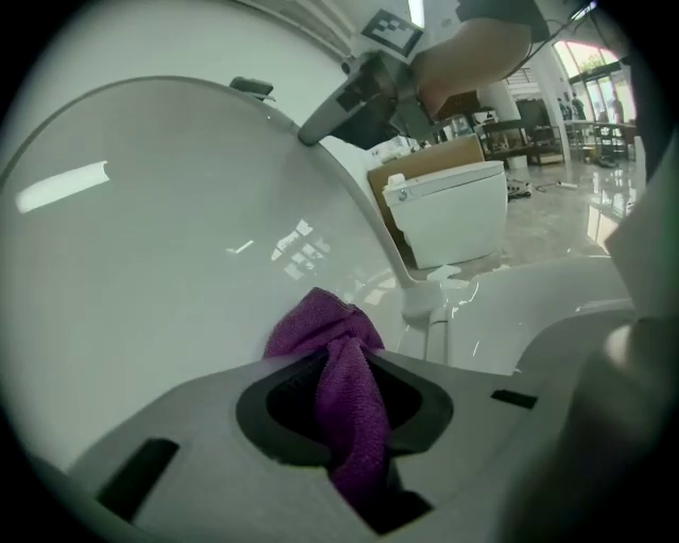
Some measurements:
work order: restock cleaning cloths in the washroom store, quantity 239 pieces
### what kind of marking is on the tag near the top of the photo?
a black and white blocky square pattern

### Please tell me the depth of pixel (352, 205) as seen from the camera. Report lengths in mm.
207

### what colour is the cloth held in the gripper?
purple

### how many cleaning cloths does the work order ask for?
239 pieces

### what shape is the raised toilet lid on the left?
it's a broad shape with a rounded, curved edge.

